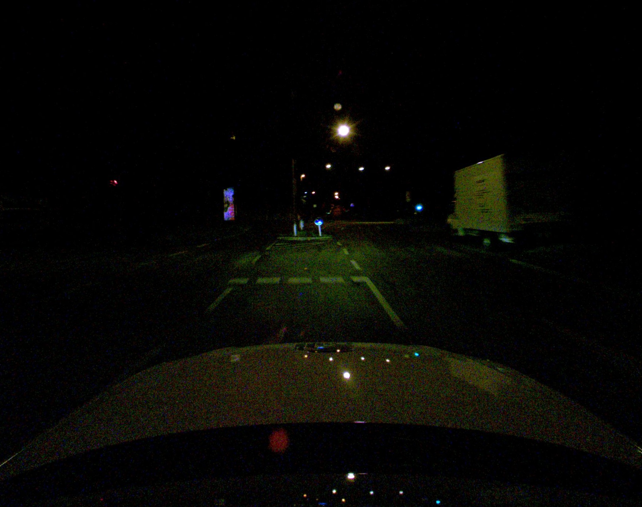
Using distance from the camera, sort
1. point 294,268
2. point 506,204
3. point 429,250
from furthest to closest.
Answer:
point 429,250 > point 506,204 > point 294,268

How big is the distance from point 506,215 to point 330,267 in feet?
17.7

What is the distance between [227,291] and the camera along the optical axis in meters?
6.85

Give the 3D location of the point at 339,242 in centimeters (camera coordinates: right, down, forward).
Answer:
(81, -47, 1592)

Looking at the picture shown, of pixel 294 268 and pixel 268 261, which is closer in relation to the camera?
pixel 294 268

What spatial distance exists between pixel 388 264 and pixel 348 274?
70.3 inches

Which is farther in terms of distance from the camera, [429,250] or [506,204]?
[429,250]

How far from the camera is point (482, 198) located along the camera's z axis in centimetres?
1188

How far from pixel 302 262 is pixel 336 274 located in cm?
218

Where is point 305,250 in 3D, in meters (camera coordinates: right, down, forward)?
(-0.59, -0.11, 13.28)

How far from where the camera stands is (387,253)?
1198 cm

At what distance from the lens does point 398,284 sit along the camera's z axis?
7247 mm

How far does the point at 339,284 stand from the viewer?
7241mm

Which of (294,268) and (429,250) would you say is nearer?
(294,268)

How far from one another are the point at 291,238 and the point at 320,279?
11.0m

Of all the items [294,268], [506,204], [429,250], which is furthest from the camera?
[429,250]

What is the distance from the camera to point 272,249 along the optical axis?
46.3 ft

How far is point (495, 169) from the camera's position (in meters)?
10.7

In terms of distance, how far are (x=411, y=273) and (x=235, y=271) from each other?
14.1 ft

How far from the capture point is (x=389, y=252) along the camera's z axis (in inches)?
478

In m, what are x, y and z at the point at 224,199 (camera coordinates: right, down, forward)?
(-9.98, -5.50, 36.30)

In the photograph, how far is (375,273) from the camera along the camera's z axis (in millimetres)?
8473

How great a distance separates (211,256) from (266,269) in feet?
11.9
